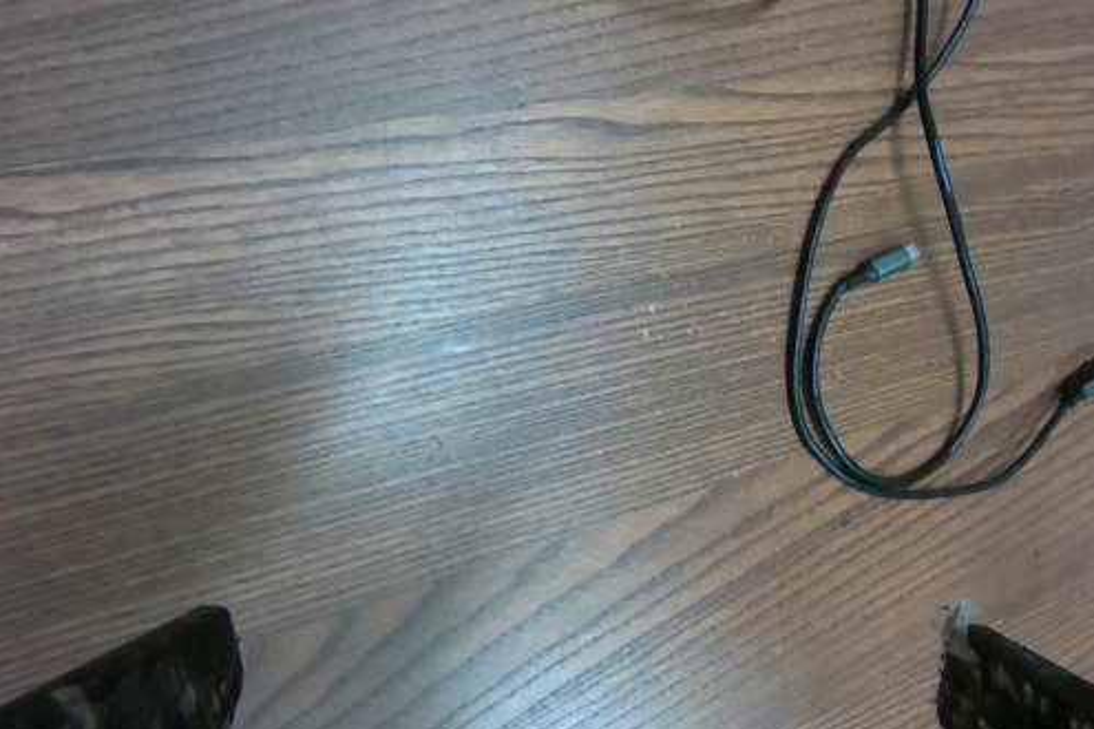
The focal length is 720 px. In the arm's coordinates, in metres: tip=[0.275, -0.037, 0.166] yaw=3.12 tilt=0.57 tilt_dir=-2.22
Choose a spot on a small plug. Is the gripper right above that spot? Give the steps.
Small plug: pixel (1092, 376)
Going straight down, the gripper lands at: (424, 486)
Error right in the image ≈ 0.347 m
Error up in the image ≈ 0.048 m
Image right, in the arm's axes = (cos(yaw), sin(yaw)) = (cos(3.12), sin(3.12)) = (-1.000, 0.022)
Image up, in the arm's axes = (-sin(yaw), cos(yaw)) = (-0.022, -1.000)
Move = error right × image right + error up × image up = 0.347 × (-1.000, 0.022) + 0.048 × (-0.022, -1.000) = (-0.348, -0.040) m
New position = tip + move = (0.275, -0.037) + (-0.348, -0.040) = (-0.073, -0.077) m
Distance to move = √((-0.348)² + (-0.040)²) = 0.350 m
Lined up (within 0.02 m)? 0.350 ≥ 0.02, so no
